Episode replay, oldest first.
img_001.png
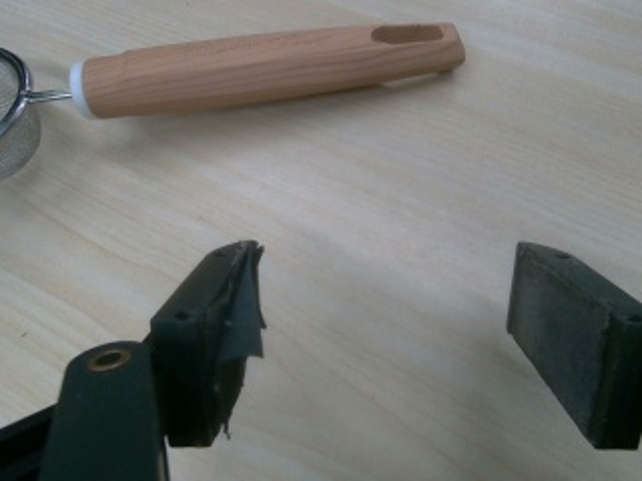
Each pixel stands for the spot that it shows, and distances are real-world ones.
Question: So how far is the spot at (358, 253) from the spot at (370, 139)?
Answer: Roughly 41 millimeters.

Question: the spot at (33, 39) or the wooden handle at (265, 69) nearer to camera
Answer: The wooden handle at (265, 69).

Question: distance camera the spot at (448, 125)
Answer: Roughly 145 millimeters.

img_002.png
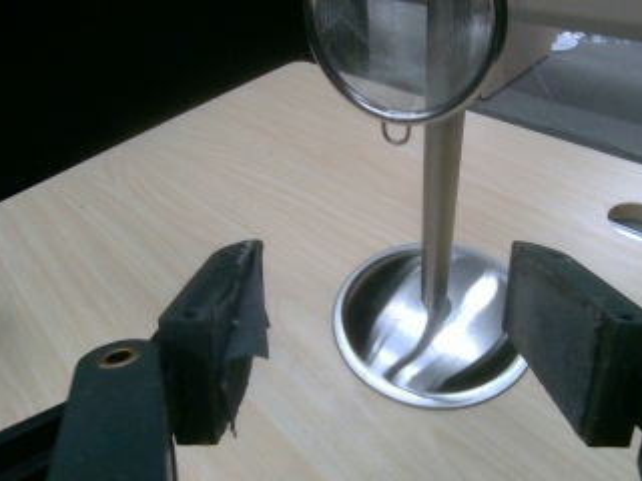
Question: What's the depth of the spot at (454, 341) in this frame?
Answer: Roughly 299 millimeters.

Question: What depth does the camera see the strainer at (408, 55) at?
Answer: Roughly 178 millimeters.

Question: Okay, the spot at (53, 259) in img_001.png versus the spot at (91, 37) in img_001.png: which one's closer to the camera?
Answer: The spot at (53, 259) in img_001.png.

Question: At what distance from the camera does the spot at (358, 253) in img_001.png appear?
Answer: Roughly 137 millimeters.

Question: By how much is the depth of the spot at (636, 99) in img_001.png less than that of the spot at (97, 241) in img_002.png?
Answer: 298 millimeters.

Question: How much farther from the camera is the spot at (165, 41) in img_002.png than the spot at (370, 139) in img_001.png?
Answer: 582 millimeters.

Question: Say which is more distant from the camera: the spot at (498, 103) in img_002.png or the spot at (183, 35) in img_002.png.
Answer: The spot at (498, 103) in img_002.png.

